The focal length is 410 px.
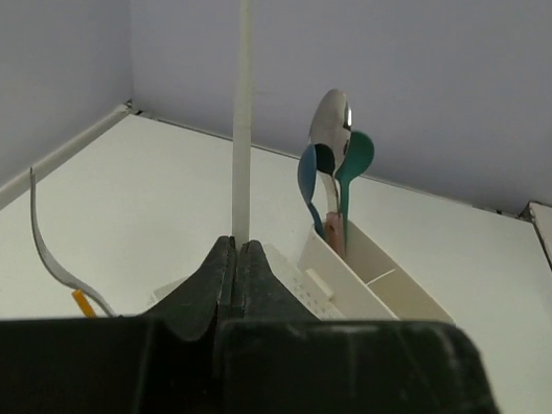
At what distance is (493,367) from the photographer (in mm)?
428

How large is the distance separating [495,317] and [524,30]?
39.1 cm

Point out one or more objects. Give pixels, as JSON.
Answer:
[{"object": "thin white chopstick", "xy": [243, 102]}]

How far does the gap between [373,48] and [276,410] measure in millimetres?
673

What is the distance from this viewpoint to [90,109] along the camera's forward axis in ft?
2.215

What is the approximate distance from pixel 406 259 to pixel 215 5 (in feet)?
1.610

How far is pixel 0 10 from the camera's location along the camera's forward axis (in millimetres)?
456

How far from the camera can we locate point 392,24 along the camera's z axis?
60.7 centimetres

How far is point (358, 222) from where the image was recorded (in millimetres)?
584

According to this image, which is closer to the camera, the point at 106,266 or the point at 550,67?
the point at 106,266

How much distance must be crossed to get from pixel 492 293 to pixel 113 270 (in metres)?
0.455

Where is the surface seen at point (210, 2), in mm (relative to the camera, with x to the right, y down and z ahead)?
(-107, -333, 655)

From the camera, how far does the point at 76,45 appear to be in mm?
595

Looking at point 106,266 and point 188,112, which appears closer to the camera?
point 106,266

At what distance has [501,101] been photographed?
0.629m

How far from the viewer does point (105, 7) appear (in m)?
0.630

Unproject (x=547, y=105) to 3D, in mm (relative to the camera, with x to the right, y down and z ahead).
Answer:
(401, -151, 616)

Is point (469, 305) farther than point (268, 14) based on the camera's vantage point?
No
